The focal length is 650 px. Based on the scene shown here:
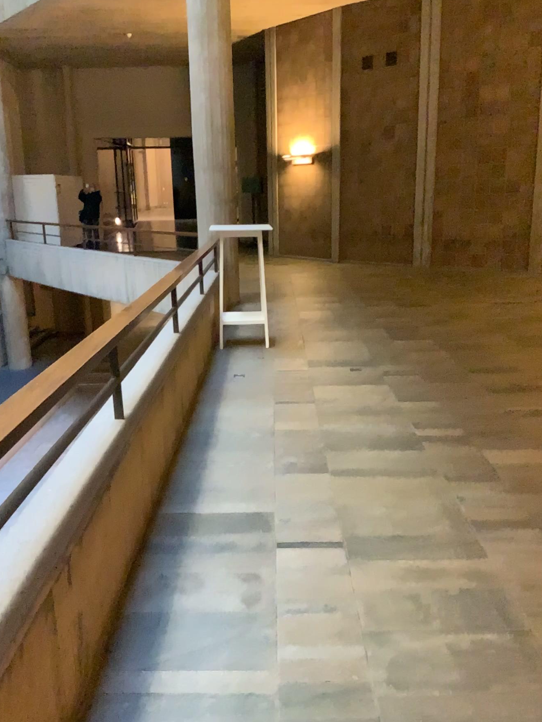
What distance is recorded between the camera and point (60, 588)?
1.89m

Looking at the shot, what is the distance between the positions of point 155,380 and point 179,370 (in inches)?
28.6

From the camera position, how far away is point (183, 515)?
3203 millimetres

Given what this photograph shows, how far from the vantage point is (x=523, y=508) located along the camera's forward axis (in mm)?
3186

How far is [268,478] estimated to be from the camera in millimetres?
3570

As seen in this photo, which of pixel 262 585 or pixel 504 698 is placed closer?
pixel 504 698

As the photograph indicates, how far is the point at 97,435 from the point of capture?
2608 mm

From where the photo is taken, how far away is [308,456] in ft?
12.6

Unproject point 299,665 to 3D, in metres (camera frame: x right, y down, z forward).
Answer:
(0.09, 1.01, 2.19)

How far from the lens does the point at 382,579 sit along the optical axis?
2.65 metres

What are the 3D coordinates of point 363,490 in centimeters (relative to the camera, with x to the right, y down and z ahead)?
(48, 67, 340)

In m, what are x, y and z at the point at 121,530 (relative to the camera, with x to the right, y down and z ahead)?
(-0.61, 0.69, 2.67)

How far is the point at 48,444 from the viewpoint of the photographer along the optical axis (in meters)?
2.03

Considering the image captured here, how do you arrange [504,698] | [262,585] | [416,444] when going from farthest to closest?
[416,444] > [262,585] > [504,698]

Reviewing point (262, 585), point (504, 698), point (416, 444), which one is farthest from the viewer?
point (416, 444)

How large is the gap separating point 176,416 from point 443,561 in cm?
190

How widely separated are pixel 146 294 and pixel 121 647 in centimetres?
176

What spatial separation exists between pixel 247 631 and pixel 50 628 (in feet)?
2.63

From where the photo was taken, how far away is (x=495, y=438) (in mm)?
4054

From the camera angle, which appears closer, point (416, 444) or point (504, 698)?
point (504, 698)

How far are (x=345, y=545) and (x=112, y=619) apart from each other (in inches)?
41.0

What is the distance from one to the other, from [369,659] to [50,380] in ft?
4.61
